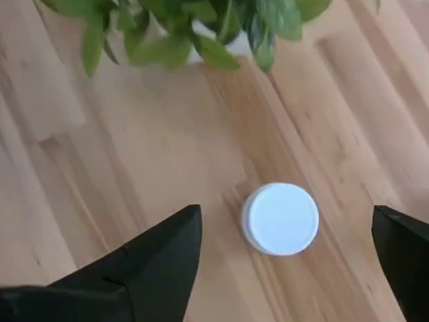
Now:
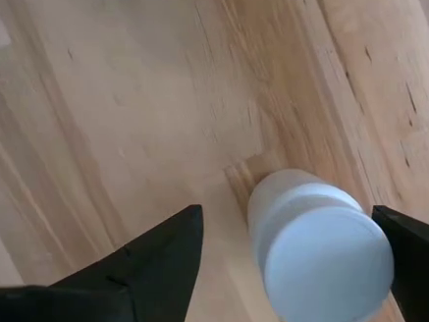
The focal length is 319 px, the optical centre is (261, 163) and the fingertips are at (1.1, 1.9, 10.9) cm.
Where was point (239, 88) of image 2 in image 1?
[229, 143]
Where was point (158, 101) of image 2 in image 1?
[179, 154]
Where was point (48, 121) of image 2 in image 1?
[107, 168]
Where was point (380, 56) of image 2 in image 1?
[316, 116]
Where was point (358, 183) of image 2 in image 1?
[311, 196]
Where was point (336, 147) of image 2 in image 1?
[294, 174]
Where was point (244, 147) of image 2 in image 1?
[234, 179]
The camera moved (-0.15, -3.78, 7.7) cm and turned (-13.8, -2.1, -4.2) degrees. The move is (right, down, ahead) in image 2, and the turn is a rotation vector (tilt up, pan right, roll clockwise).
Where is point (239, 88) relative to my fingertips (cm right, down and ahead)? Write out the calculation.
In image 1: (229, 143)
Lens distortion: small
Without the rotation = (229, 143) rotated by (13.8, 2.1, 4.2) degrees = (244, 61)
Disparity in y = 61 − 88 = -27 px
Pixels from centre = 61 − 163 = -102 px
Depth = (focal length × move down − pixels from centre × move ahead) / disparity = (319 × (-3.78) − (-102) × 7.7) / (-27) = (-1205.82 − (-785.4)) / (-27) = -420.42 / (-27) = 15.6 cm
Right of the camera = (x − centre x) × depth / focal length = (239 − 261) × 15.6 / 319 = -1.1 cm
Down from the camera = (y − centre y) × depth / focal length = (88 − 163) × 15.6 / 319 = -3.7 cm
From the fingertips = (right, down, depth) − fingertips = (-1.1, -3.7, 15.6) − (1.1, 1.9, 10.9) = (-2.2, -5.6, 4.7) cm
If I closed now, would that point be between the fingertips? no
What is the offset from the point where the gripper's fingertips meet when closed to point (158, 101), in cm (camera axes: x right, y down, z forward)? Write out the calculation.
In image 1: (179, 154)
Lens distortion: small
Without the rotation = (179, 154) rotated by (13.8, 2.1, 4.2) degrees = (192, 70)
Disparity in x = 192 − 158 = 34 px
Pixels from centre = 192 − 261 = -69 px
Depth = (focal length × move right − pixels from centre × move ahead) / disparity = (319 × (-0.15) − (-69) × 7.7) / 34 = (-47.85 − (-531.3)) / 34 = 483.45 / 34 = 14.2 cm
Right of the camera = (x − centre x) × depth / focal length = (158 − 261) × 14.2 / 319 = -4.6 cm
Down from the camera = (y − centre y) × depth / focal length = (101 − 163) × 14.2 / 319 = -2.8 cm
From the fingertips = (right, down, depth) − fingertips = (-4.6, -2.8, 14.2) − (1.1, 1.9, 10.9) = (-5.7, -4.7, 3.3) cm
If I closed now, would that point be between the fingertips? no
